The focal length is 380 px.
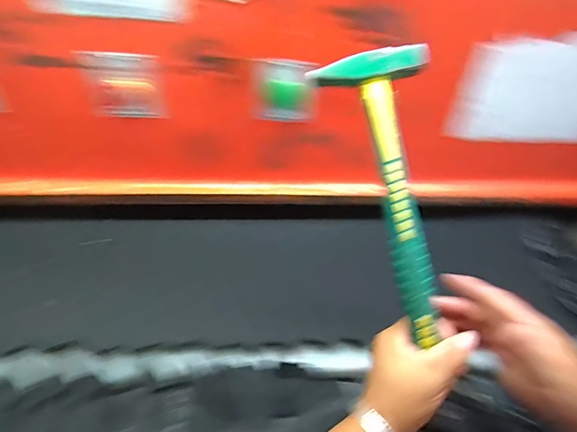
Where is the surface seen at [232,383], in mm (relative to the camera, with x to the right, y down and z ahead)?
(-73, 222, 509)

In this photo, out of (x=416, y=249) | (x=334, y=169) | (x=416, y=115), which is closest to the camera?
(x=416, y=249)

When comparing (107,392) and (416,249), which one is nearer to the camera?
(416,249)

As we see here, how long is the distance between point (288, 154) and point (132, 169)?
10.95 inches

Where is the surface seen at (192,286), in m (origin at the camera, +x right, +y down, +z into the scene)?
(-0.169, 0.125, 0.687)

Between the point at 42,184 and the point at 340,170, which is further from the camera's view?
the point at 42,184

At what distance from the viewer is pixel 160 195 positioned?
677mm

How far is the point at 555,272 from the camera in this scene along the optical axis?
0.63 m

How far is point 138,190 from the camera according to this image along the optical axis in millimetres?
671

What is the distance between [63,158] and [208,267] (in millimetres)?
300

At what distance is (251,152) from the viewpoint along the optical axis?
2.098 ft

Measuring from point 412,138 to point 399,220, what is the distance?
78.3cm

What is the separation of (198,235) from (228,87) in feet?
0.86

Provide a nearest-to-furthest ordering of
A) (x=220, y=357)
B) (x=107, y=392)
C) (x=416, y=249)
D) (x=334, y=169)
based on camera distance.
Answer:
(x=416, y=249) < (x=107, y=392) < (x=220, y=357) < (x=334, y=169)

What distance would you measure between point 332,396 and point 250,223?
1.009ft

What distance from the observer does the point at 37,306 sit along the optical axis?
1.992 feet

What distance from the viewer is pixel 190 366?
1.699ft

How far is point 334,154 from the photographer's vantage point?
577mm

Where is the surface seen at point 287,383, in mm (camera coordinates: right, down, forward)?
(-1, 226, 516)

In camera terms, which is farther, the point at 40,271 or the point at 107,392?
the point at 40,271

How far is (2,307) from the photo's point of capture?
0.58m

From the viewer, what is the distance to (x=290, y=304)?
65.9 cm

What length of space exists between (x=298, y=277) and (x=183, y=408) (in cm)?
26.2
